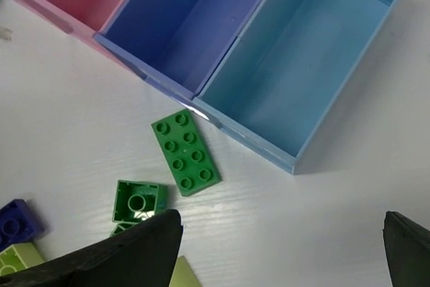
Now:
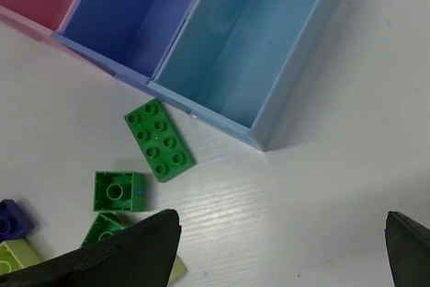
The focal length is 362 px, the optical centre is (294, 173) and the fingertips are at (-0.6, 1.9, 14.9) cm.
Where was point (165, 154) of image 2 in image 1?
[192, 169]
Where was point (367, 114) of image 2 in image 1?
[401, 147]
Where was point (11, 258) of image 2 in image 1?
[18, 262]
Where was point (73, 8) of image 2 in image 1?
[119, 10]
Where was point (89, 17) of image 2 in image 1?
[132, 19]
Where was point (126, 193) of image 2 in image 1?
[148, 206]
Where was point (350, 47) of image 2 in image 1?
[390, 78]
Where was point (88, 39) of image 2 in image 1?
[127, 42]
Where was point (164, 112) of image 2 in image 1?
[193, 124]
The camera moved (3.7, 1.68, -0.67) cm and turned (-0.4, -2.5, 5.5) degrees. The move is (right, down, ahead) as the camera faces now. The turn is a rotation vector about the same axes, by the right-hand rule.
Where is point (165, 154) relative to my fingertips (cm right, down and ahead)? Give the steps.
Same point in image 1: (192, 169)
Lens distortion: small
With the camera's turn undone = (192, 169) rotated by (0.4, 2.5, -5.5) degrees = (209, 175)
Shift in x = 209 - 165 = 44 px
Pixels from centre = 209 - 294 = -85 px
Depth = (focal length · move right - pixels from centre · move ahead) / shift = (362 · 3.7 - (-85) · (-0.67)) / 44 = (1339.4 - 56.95) / 44 = 1282.45 / 44 = 29.1 cm
Right of the camera = (x - centre x) · depth / focal length = (165 - 294) · 29.1 / 362 = -10.4 cm
Down from the camera = (y - centre y) · depth / focal length = (154 - 173) · 29.1 / 362 = -1.5 cm
From the fingertips = (right, down, depth) - fingertips = (-10.4, -1.5, 29.1) - (-0.6, 1.9, 14.9) = (-9.8, -3.4, 14.2) cm
If I closed now, would that point be between the fingertips? no
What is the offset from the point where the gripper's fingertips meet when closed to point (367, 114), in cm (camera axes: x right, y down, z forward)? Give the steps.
Same point in image 1: (401, 147)
Lens distortion: small
With the camera's turn undone = (401, 147) rotated by (0.4, 2.5, -5.5) degrees = (415, 133)
Shift in x = 415 - 367 = 48 px
Pixels from centre = 415 - 294 = 121 px
Depth = (focal length · move right - pixels from centre · move ahead) / shift = (362 · 3.7 - 121 · (-0.67)) / 48 = (1339.4 - (-81.07)) / 48 = 1420.47 / 48 = 29.6 cm
Right of the camera = (x - centre x) · depth / focal length = (367 - 294) · 29.6 / 362 = 6.0 cm
Down from the camera = (y - centre y) · depth / focal length = (114 - 173) · 29.6 / 362 = -4.8 cm
From the fingertips = (right, down, depth) - fingertips = (6.0, -4.8, 29.6) - (-0.6, 1.9, 14.9) = (6.6, -6.7, 14.7) cm
If I closed now, would that point be between the fingertips? no
